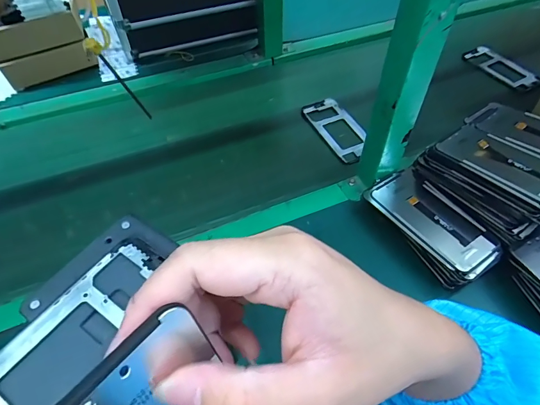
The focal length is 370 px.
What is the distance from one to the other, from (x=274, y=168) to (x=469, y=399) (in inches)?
17.53

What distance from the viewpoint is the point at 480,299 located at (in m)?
0.483

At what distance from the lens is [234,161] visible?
618mm

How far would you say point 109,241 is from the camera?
30.1 centimetres

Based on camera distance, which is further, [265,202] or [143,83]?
[143,83]

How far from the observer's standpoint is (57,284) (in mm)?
279

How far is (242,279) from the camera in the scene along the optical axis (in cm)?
14.0

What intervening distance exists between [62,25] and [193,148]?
330 mm

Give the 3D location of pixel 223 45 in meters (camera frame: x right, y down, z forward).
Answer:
(-0.102, -0.343, 0.810)

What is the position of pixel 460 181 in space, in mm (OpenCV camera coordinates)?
(249, -28, 476)

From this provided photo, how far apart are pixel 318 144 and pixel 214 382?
0.543 m

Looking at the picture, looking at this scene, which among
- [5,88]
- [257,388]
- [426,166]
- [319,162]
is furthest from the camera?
[5,88]

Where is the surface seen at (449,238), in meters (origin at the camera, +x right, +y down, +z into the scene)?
(0.222, 0.044, 0.450)

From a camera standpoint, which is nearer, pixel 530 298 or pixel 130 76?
pixel 530 298

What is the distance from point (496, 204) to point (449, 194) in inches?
2.44

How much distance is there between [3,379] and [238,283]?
20.7 cm

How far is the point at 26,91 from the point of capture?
0.714m

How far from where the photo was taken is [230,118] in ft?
2.267

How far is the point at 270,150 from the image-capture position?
63.6 centimetres

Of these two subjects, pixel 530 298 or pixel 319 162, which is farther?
pixel 319 162

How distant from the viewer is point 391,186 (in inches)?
20.14

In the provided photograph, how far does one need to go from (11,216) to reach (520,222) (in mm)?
699

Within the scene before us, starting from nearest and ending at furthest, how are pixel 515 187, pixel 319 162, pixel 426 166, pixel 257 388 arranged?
1. pixel 257 388
2. pixel 515 187
3. pixel 426 166
4. pixel 319 162
